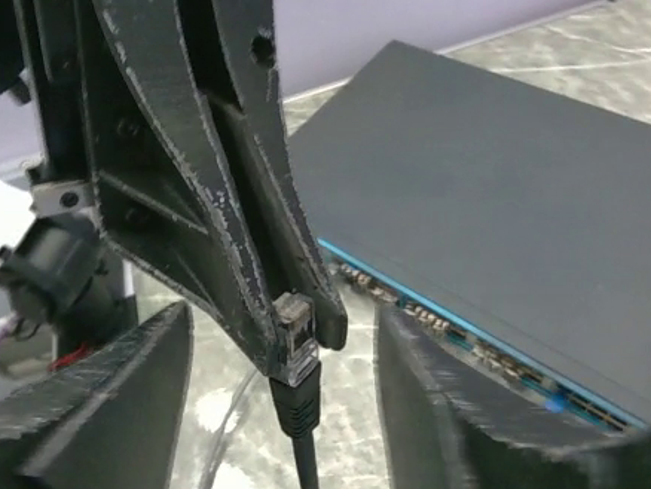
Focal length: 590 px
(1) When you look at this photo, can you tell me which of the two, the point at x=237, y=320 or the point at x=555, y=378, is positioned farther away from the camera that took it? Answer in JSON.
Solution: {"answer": "point at x=555, y=378"}
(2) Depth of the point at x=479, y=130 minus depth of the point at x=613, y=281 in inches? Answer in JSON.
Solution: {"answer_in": 5}
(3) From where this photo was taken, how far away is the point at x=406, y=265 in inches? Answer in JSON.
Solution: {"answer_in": 20}
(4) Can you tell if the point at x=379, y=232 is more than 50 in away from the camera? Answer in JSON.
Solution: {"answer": false}
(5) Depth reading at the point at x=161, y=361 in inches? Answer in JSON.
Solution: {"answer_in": 4}
